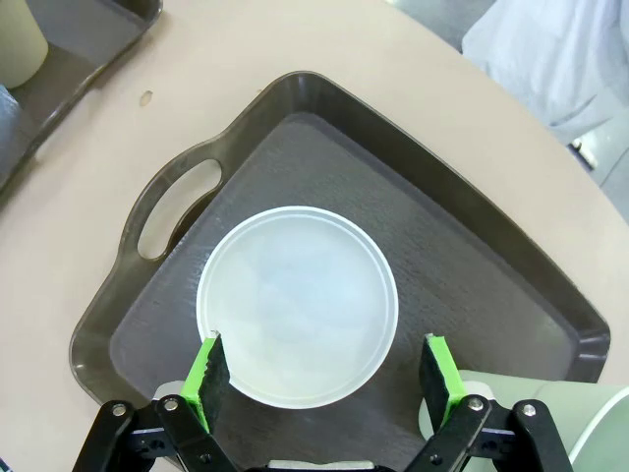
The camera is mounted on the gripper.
Say the depth of the dark textured mat at (452, 246). Give it in metres. Roughly is fine. 0.27 m.
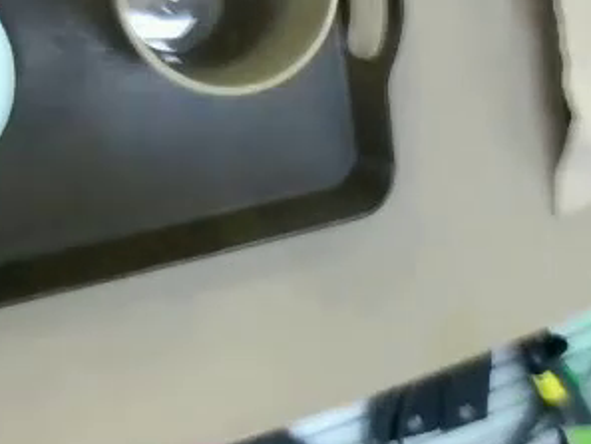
Say the depth of point (343, 132). Give it in metres. Roughly is fine. 0.49 m.
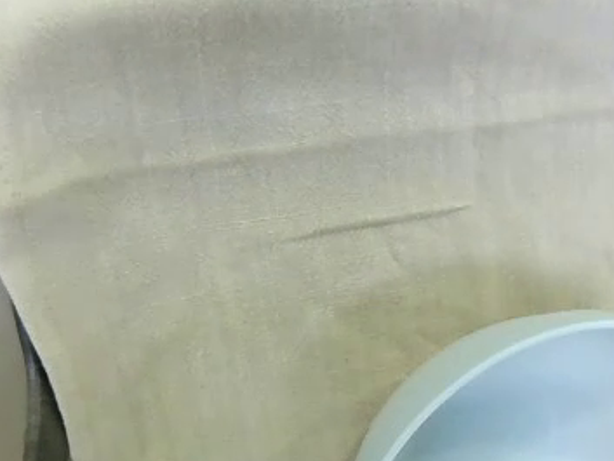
Say the depth of point (580, 376). Give it in metres. Roughly is fine. 0.16 m.
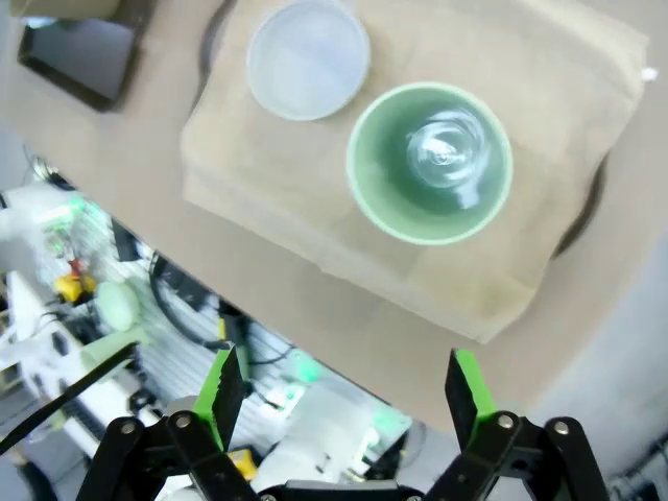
Say the depth of the pale green cup at (428, 161). Give it in metres. Roughly is fine. 0.33 m.
